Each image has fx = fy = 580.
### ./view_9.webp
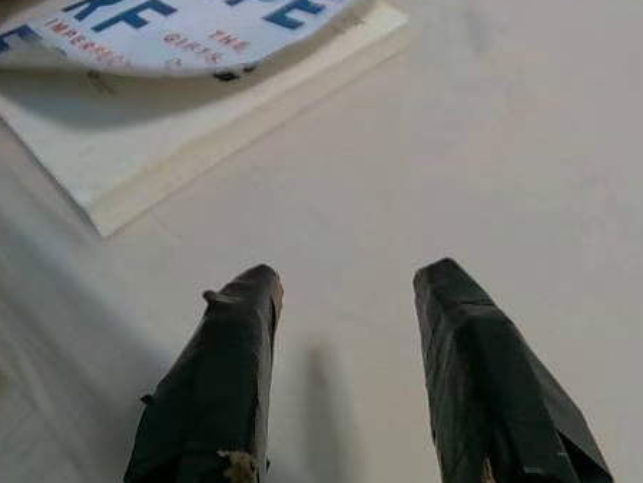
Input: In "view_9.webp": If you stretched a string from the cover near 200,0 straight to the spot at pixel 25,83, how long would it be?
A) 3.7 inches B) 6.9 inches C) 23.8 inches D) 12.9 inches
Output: A
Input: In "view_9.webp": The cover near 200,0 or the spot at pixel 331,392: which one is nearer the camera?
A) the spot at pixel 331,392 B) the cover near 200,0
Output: A
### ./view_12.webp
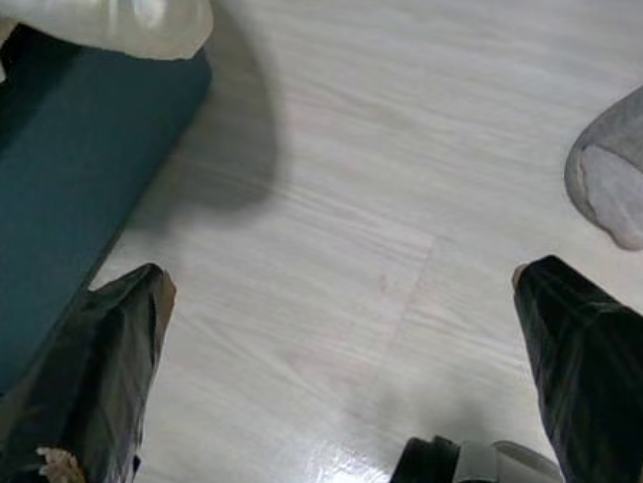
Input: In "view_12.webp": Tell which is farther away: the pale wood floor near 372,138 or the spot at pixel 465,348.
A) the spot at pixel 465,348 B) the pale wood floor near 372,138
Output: B
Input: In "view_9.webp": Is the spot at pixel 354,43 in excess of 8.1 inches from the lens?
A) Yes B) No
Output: A
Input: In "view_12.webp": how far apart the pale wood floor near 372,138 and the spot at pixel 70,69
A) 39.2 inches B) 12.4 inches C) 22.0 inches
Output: B
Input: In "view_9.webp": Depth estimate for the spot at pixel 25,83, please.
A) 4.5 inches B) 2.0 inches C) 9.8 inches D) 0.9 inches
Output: C
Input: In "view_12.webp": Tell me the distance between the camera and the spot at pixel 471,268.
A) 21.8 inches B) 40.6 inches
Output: A
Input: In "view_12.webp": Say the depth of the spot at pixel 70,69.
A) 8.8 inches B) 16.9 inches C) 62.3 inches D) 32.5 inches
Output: B
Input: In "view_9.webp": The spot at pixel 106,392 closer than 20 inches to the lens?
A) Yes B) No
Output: A
